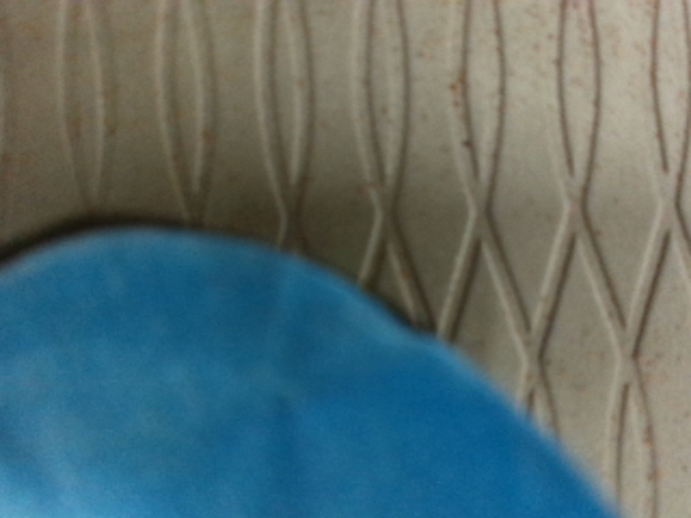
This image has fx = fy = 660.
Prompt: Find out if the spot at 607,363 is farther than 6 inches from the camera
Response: nope

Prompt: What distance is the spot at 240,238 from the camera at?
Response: approximately 2.7 inches

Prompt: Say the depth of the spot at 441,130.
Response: approximately 2.7 inches

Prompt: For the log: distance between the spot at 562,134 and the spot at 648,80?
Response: approximately 0.4 inches

